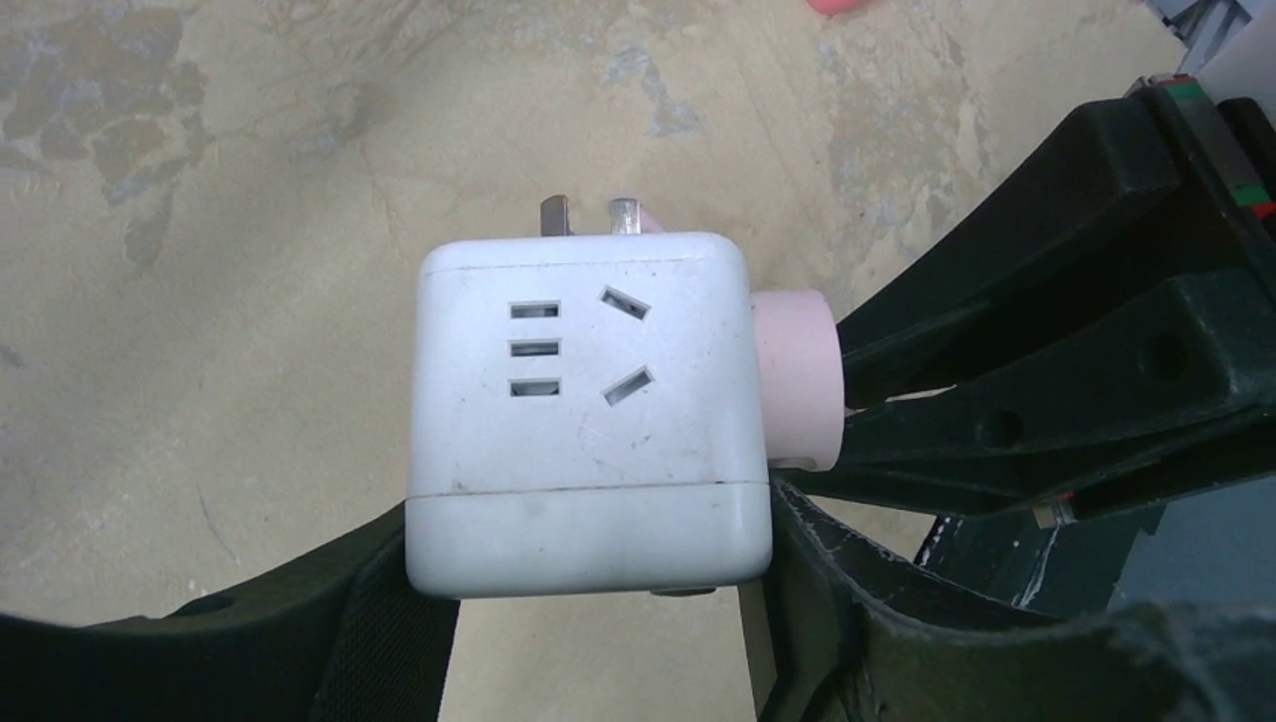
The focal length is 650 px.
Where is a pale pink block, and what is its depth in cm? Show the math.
Position in the image: (795, 327)
Edge pixels: (792, 290), (809, 468)
Apparent size = √((809 − 792)² + (468 − 290)²) = 179 px
True size ≈ 3.4 cm
Depth = focal length × true size / apparent size = 650 × 3.4 / 179 = 12.3 cm
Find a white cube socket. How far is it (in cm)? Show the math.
Position in the image: (587, 480)
Edge pixels: (575, 236), (590, 592)
Apparent size = √((590 − 575)² + (592 − 236)²) = 356 px
True size ≈ 5.6 cm
Depth = focal length × true size / apparent size = 650 × 5.6 / 356 = 10.2 cm
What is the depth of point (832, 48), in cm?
38.1
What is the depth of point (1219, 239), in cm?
10.5
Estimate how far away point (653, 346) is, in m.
0.101
